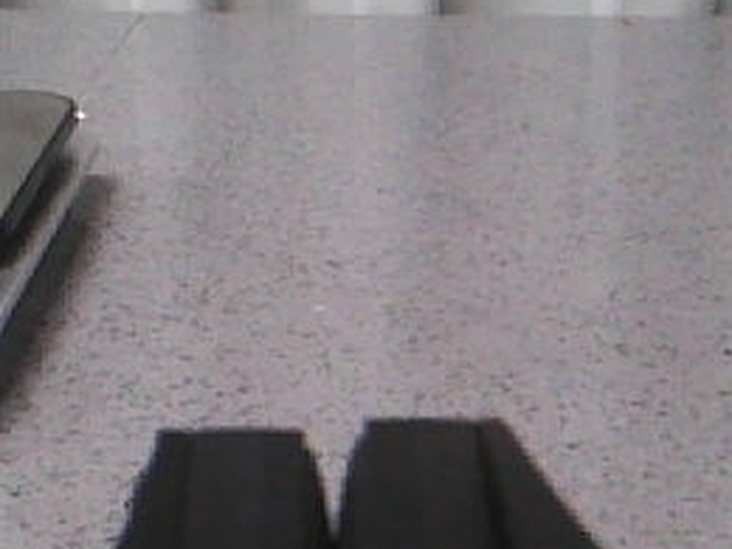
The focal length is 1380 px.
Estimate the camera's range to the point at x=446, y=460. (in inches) 4.2 in.
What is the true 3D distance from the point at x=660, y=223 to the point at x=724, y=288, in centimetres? 5.6 cm.
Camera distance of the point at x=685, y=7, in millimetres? 794 mm.
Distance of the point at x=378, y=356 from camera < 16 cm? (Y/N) N.
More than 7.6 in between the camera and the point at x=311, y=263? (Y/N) Y.
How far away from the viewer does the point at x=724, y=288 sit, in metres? 0.448 m.
